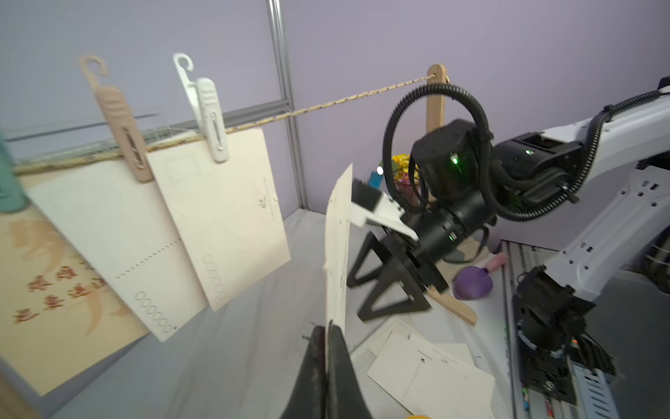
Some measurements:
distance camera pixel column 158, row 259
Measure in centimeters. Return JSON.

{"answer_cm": 19.3}

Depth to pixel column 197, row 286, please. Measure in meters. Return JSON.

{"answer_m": 0.221}

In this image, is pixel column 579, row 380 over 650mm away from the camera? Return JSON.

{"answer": false}

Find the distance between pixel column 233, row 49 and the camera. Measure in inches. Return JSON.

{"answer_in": 25.0}

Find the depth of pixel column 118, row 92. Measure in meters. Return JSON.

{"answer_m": 0.145}

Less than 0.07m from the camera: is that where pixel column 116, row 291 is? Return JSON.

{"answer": false}

